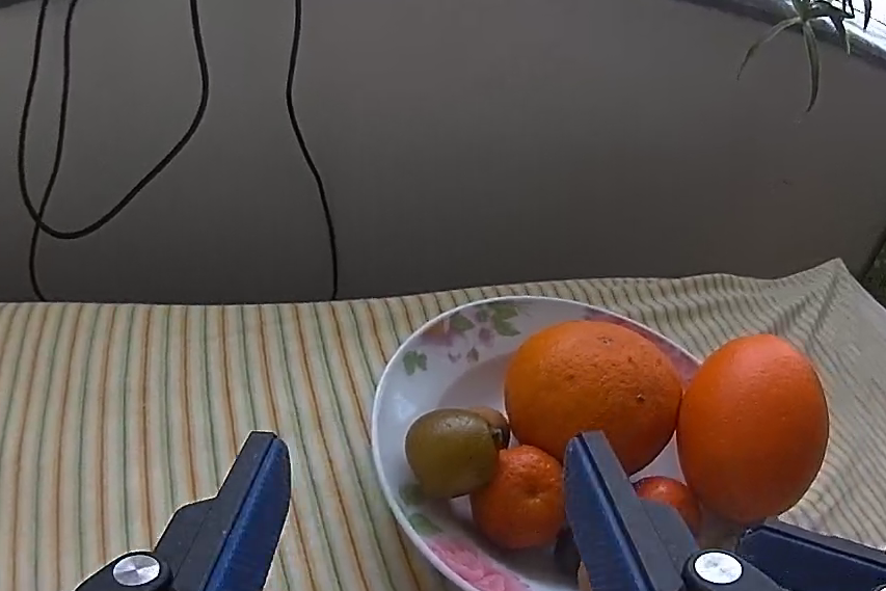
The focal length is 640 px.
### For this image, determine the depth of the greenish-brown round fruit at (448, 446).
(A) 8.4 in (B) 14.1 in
(A)

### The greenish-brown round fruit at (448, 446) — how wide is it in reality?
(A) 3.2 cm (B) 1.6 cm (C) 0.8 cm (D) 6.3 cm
(A)

